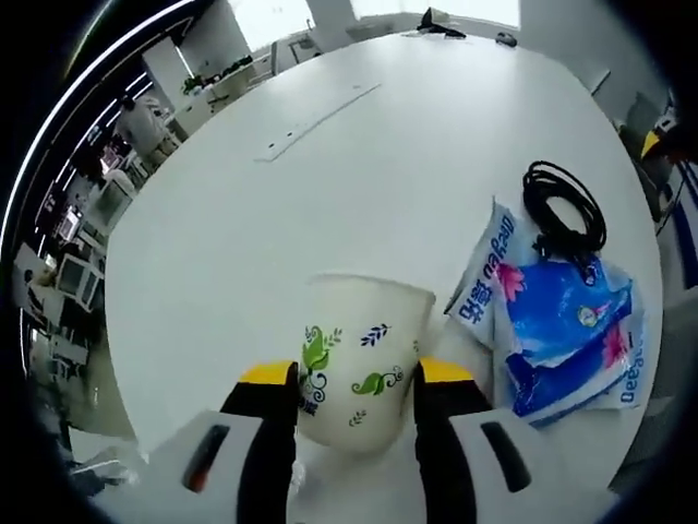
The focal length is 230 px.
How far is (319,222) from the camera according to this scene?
0.21 m

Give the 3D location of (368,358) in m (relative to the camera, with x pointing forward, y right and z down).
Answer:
(0.091, 0.005, 0.041)

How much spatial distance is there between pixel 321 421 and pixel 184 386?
183 mm

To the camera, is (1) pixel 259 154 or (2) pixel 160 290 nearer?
(2) pixel 160 290

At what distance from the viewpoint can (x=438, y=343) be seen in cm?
14.0

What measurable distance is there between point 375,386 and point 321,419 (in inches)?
1.17

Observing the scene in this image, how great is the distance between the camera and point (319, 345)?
10.0cm

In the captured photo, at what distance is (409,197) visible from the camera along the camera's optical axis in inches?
8.03

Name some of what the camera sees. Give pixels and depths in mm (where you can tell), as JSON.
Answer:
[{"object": "coiled black cable", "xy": [563, 209]}, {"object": "leaf-printed paper cup", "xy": [361, 361], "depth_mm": 90}, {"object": "white table", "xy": [327, 207], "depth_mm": 219}]

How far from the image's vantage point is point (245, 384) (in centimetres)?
8.0

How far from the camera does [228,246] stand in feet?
0.74

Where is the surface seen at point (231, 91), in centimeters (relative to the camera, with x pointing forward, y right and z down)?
(239.8, -189.1, -257.9)

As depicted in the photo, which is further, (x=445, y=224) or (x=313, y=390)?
(x=445, y=224)

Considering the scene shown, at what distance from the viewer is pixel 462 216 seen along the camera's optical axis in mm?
182

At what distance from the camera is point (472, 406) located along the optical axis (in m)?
0.06

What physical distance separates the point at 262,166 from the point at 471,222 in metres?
0.28

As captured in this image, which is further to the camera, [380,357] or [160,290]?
[160,290]

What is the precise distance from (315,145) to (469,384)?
0.31 meters
